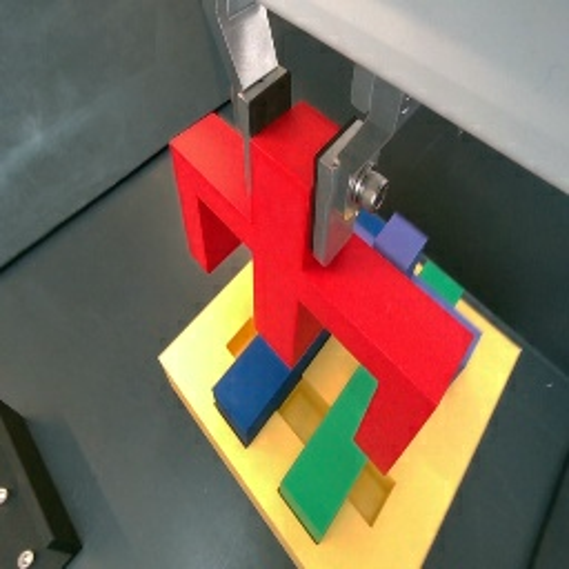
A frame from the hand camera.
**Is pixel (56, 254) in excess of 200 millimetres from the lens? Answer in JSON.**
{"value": true}

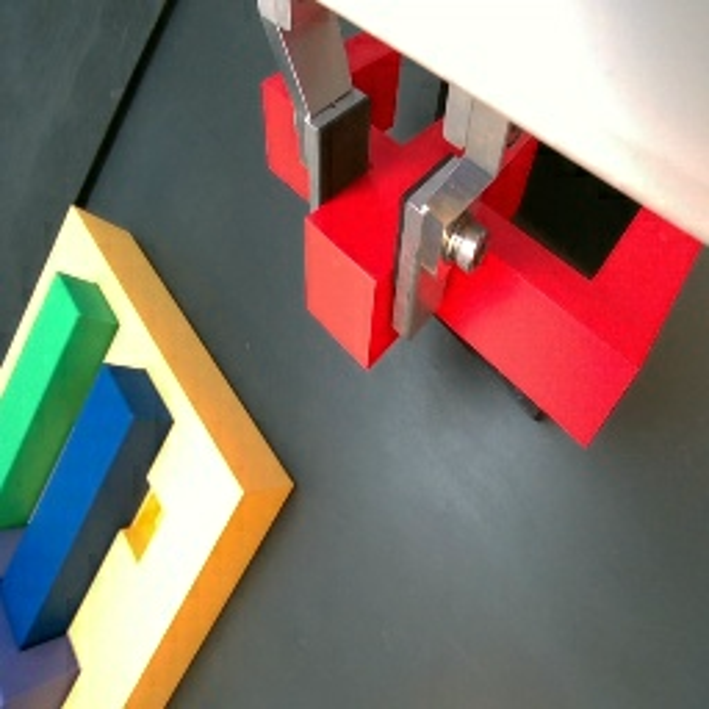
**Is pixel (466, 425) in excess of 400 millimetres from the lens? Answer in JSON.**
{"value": false}

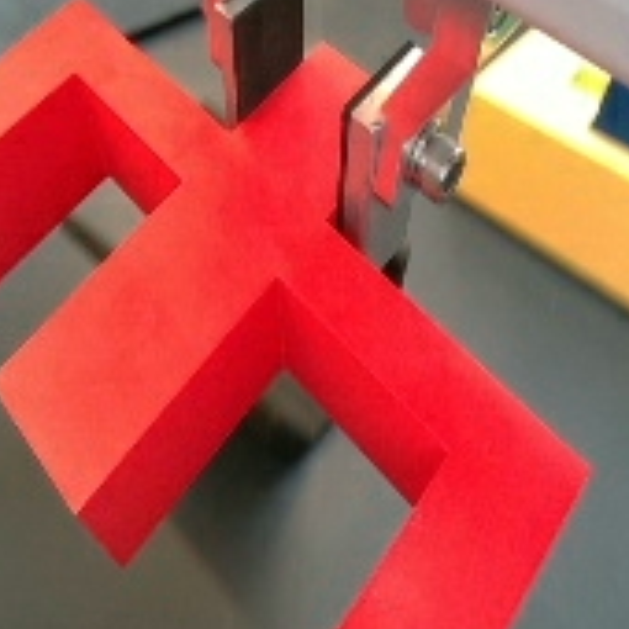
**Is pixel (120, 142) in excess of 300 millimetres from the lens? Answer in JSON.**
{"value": false}

